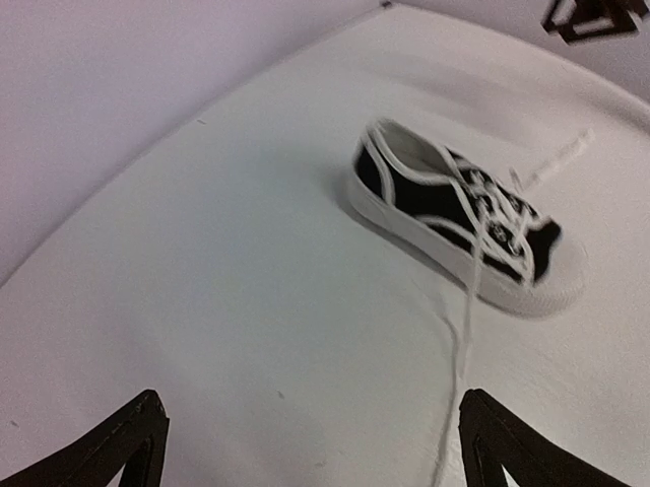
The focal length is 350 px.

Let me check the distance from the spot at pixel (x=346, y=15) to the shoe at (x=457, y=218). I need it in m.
0.445 m
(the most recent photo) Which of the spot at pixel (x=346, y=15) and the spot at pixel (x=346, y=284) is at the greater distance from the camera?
the spot at pixel (x=346, y=15)
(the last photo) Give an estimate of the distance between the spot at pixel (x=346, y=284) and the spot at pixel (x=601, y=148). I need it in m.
0.358 m
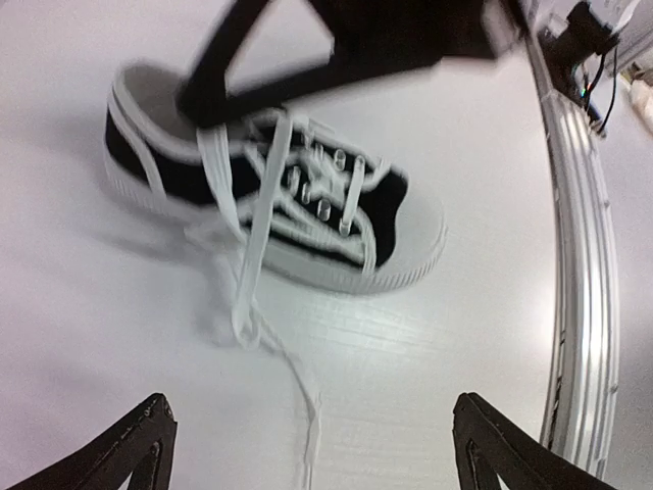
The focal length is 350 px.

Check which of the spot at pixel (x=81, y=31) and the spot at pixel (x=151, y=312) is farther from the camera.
the spot at pixel (x=81, y=31)
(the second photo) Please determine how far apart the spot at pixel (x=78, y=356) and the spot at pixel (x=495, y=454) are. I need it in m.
0.228 m
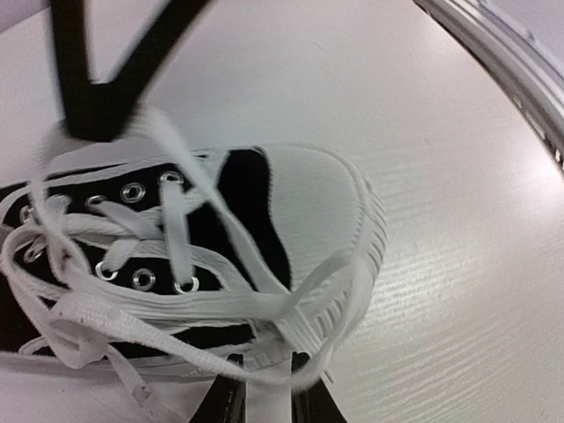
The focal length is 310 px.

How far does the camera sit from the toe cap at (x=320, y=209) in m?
0.116 m
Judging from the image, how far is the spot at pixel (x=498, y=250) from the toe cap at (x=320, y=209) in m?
0.115 m
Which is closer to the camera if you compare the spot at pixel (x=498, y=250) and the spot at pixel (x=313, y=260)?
the spot at pixel (x=313, y=260)
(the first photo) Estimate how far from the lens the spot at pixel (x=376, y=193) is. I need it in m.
0.279 m
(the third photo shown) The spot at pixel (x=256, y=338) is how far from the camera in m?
0.100 m
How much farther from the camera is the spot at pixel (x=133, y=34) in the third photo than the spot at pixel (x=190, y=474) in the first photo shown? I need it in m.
0.067 m
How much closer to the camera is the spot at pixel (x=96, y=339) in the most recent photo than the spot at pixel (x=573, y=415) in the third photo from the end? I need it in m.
0.105 m
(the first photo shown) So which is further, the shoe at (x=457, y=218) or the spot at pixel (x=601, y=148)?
the spot at pixel (x=601, y=148)
